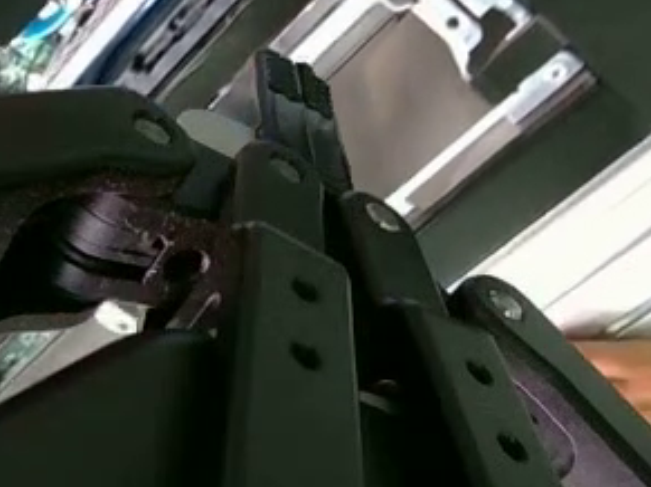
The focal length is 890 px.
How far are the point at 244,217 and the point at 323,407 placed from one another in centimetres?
3.2

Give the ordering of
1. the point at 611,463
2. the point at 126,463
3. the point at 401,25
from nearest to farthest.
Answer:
the point at 126,463 < the point at 611,463 < the point at 401,25

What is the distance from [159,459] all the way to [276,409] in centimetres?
1.1

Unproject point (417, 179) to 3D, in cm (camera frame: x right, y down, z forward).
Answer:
(2.2, -1.6, 21.7)

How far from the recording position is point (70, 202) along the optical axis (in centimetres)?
10.5

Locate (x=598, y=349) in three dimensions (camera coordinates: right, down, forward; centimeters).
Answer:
(13.3, 5.2, 46.0)

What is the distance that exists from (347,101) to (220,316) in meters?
0.258

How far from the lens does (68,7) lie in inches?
10.82

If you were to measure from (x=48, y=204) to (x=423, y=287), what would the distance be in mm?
49

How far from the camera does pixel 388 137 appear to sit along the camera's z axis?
0.293 meters

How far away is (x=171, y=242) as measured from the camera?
0.113 m

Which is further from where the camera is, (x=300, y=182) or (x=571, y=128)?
(x=571, y=128)

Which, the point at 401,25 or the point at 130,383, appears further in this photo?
the point at 401,25

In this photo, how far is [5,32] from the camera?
15.1 centimetres

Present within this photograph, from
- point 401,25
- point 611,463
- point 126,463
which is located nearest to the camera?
point 126,463

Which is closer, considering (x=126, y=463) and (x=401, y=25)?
(x=126, y=463)

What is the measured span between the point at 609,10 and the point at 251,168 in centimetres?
10.4

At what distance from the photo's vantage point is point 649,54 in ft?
0.632

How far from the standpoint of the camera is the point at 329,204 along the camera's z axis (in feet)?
0.434

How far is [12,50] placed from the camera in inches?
13.58

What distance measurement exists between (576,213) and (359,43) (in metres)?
0.141

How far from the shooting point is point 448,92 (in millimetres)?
272

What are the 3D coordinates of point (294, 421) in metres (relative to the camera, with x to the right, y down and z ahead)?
(-0.003, 0.015, 0.077)
